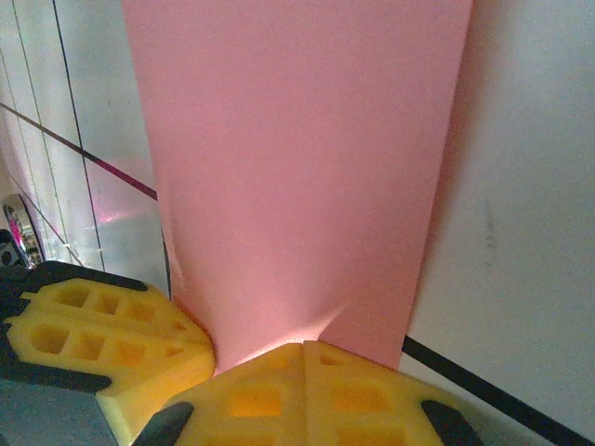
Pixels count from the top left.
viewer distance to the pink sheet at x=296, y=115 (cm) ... 7
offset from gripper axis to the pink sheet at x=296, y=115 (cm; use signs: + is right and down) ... 0, -6
